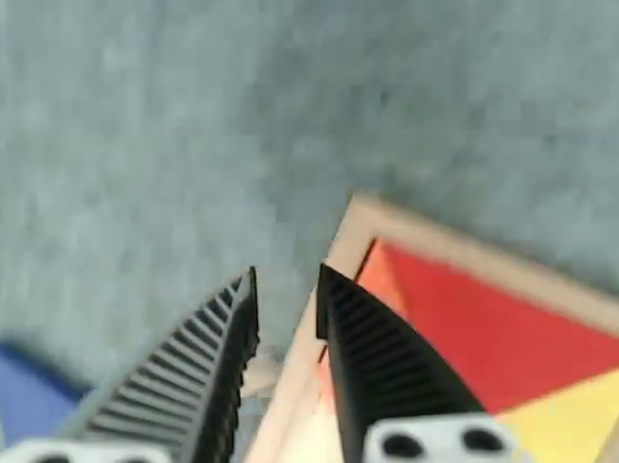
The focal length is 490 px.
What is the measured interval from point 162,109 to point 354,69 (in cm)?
6.9

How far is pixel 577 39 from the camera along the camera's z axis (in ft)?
0.543

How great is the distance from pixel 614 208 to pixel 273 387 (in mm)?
136

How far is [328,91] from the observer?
6.72 inches

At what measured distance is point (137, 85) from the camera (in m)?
0.173

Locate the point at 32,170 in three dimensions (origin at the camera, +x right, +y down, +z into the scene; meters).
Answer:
(-0.100, -0.022, 0.178)

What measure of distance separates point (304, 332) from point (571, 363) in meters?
0.093

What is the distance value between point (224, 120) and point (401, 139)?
0.063 metres

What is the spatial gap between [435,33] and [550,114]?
1.89 inches

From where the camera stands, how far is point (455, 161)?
0.172 meters

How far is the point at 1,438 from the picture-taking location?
7.54 inches

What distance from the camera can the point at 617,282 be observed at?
17.6cm

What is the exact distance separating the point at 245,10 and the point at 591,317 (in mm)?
158

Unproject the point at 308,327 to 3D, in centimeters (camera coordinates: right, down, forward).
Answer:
(0.0, 3.4, 17.7)

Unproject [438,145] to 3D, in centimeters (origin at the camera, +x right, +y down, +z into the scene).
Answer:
(4.5, -3.0, 17.2)

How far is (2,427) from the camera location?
180mm

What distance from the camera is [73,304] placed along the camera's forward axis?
0.184 metres

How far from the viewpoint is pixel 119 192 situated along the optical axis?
178 millimetres
